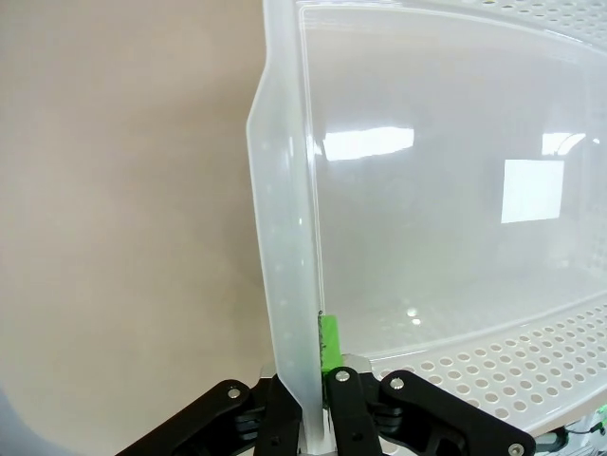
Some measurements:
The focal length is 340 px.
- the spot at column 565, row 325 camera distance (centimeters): 18.2
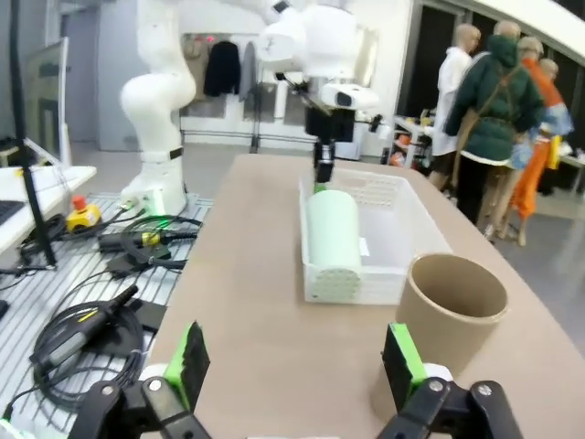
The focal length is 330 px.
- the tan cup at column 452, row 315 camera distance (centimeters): 20.0
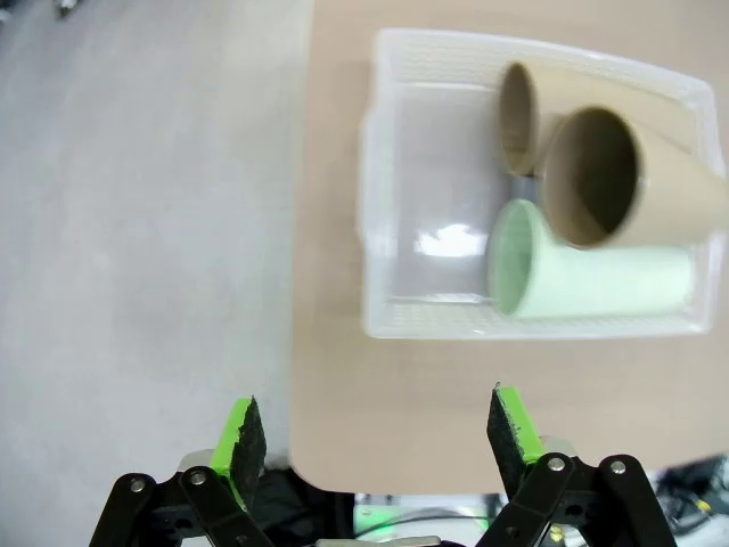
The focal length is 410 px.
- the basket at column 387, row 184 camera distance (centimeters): 32.8
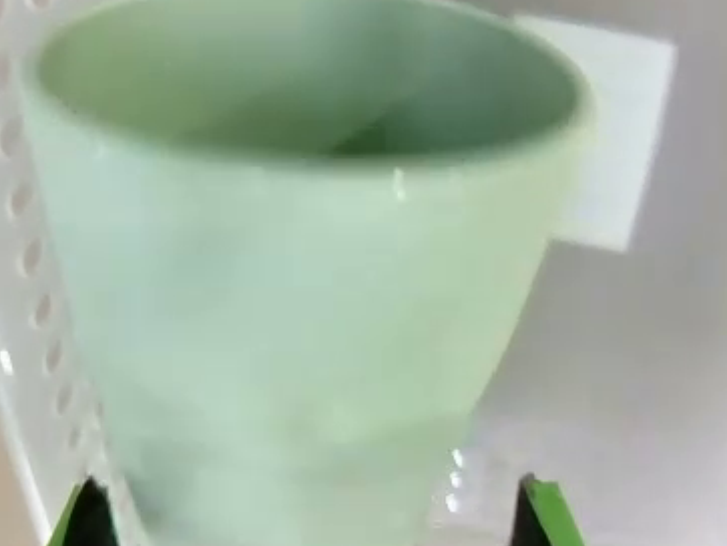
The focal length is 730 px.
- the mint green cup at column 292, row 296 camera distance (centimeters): 8.1
